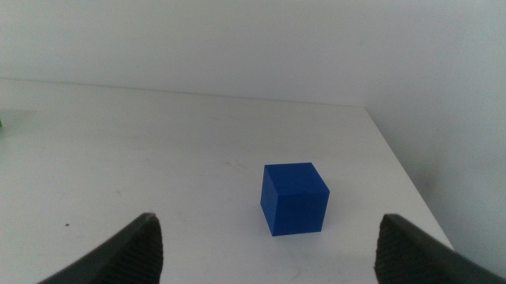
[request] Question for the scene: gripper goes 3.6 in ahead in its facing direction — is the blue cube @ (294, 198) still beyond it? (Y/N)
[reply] Y
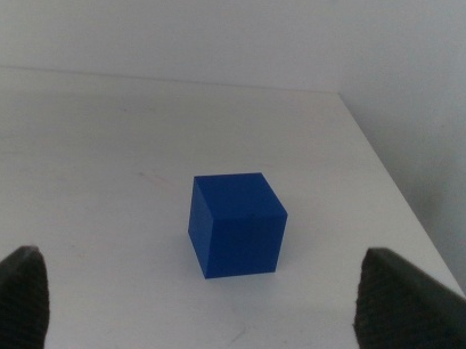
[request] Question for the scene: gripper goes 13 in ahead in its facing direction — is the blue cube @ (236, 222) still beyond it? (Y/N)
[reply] N
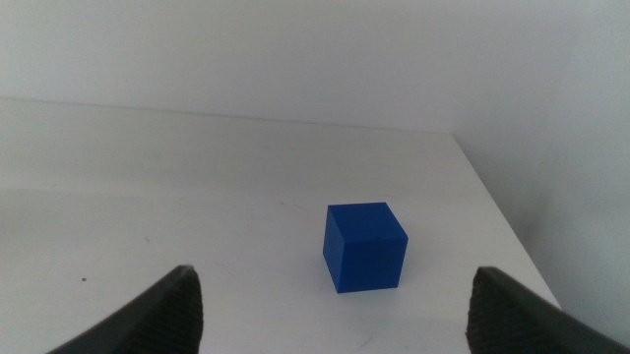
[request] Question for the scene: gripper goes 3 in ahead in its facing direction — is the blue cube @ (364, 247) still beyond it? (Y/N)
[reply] Y
